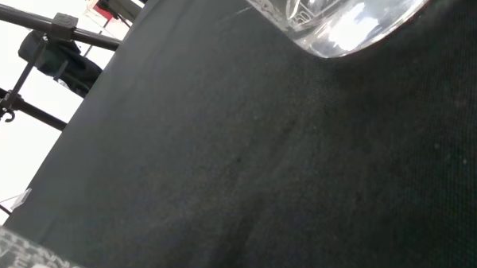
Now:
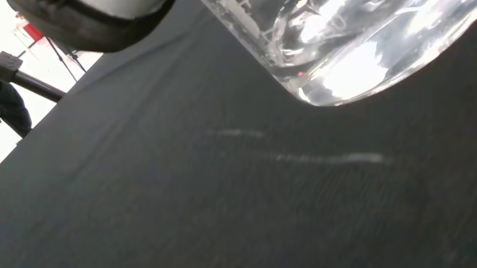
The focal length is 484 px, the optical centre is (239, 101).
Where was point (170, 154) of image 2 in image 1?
[195, 51]
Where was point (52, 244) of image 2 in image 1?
[111, 152]
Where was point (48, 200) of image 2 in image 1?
[109, 123]
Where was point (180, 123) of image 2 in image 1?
[203, 24]
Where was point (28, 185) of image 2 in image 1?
[95, 119]
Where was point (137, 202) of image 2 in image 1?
[170, 97]
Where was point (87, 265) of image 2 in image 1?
[134, 156]
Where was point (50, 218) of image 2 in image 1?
[110, 135]
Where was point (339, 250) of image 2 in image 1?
[318, 67]
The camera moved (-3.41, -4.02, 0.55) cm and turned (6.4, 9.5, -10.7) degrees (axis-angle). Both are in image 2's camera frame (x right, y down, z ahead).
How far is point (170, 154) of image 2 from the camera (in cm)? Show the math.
Same point in image 1: (195, 51)
Lens distortion: small
Corrected for the turn = (195, 51) rotated by (-6.4, -9.5, 10.7) degrees = (118, 89)
Shift in y = 89 - 154 = -65 px
Pixels from centre = 89 - 101 = -12 px
Depth = (focal length * move down - pixels from centre * move ahead) / shift = (484 * (-4.02) - (-12) * 0.55) / (-65) = (-1945.68 - (-6.6)) / (-65) = -1939.08 / (-65) = 29.8 cm
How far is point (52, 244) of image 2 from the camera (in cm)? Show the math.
Same point in image 1: (111, 152)
Lens distortion: small
Corrected for the turn = (111, 152) rotated by (-6.4, -9.5, 10.7) degrees = (4, 178)
Shift in y = 178 - 244 = -66 px
Pixels from centre = 178 - 101 = 77 px
Depth = (focal length * move down - pixels from centre * move ahead) / shift = (484 * (-4.02) - 77 * 0.55) / (-66) = (-1945.68 - 42.35) / (-66) = -1988.03 / (-66) = 30.1 cm
